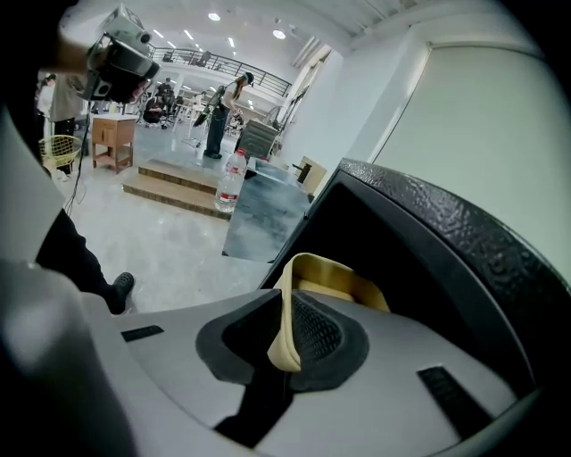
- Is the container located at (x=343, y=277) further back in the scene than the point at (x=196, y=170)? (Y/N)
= N
